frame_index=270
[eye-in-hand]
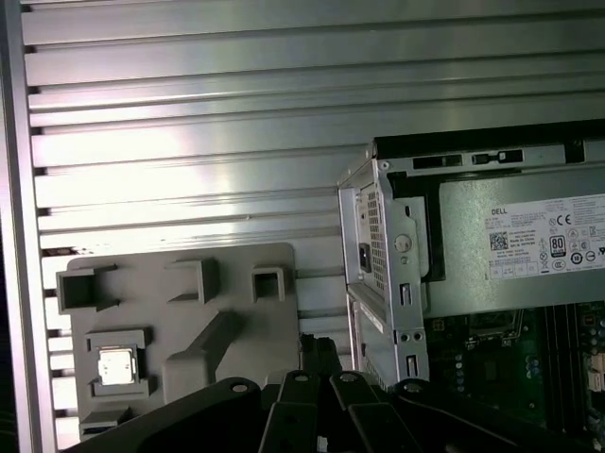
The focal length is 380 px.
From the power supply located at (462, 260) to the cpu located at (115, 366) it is 316 mm.
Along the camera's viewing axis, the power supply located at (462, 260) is 210 mm out.
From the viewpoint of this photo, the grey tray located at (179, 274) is 359 mm away.
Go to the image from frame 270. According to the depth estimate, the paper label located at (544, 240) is 211 mm from the camera.
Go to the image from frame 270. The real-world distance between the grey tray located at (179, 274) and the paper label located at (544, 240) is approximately 297 mm.
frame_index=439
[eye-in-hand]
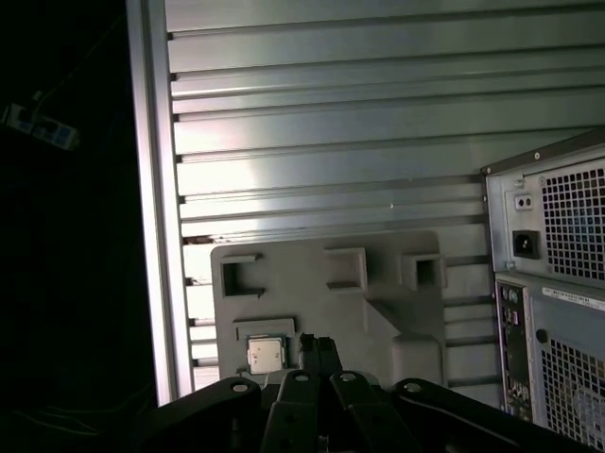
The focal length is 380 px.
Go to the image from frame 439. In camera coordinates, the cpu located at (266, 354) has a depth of 345 mm.
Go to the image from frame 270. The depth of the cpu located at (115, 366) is 346 mm.
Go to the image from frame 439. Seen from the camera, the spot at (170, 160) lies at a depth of 361 mm.
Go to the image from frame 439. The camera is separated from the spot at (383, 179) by 362 mm.
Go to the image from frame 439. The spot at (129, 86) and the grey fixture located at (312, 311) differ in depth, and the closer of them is the grey fixture located at (312, 311).
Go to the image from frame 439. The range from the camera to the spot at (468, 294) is 362 mm.
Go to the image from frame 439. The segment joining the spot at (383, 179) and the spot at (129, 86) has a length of 1122 mm.
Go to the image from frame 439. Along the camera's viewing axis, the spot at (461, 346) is 363 mm out.
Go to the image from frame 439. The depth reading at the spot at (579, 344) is 251 mm.
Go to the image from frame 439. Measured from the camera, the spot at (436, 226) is 362 mm away.
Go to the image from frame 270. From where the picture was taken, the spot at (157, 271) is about 359 mm away.
